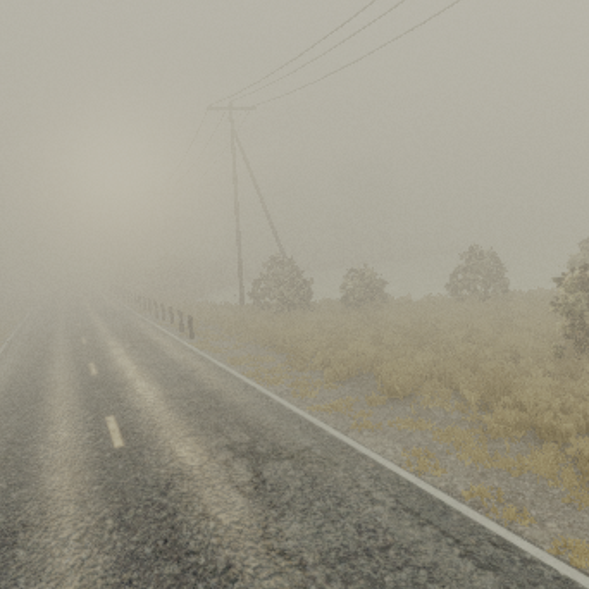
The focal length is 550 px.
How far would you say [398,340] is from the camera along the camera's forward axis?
17.5 meters

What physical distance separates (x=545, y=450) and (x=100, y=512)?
6.68m

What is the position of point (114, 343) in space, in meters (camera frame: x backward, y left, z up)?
(-23.33, 7.59, -1.95)

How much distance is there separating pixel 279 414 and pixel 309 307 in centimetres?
1588

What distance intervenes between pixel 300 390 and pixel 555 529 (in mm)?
7504

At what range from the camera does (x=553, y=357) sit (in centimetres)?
1399

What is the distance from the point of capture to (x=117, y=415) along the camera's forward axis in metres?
12.7

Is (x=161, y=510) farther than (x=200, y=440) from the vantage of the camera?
No

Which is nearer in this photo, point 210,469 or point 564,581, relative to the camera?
point 564,581

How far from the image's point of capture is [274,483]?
8519 millimetres

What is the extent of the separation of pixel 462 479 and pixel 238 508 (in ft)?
10.7

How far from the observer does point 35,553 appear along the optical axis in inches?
284

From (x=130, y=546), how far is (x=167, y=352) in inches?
529

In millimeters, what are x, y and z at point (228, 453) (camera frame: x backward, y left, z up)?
(-9810, 1154, -2627)

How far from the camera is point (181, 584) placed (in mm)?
6250

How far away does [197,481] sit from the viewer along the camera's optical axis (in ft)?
28.8

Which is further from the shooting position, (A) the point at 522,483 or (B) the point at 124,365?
(B) the point at 124,365

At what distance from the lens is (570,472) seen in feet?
27.0

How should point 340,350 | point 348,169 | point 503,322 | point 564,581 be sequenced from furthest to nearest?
1. point 348,169
2. point 503,322
3. point 340,350
4. point 564,581

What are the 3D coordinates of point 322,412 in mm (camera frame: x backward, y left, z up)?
(-12255, -565, -2419)

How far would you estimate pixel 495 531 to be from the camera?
271 inches

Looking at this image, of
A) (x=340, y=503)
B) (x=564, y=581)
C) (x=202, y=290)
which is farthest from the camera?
(x=202, y=290)

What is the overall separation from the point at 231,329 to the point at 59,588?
698 inches
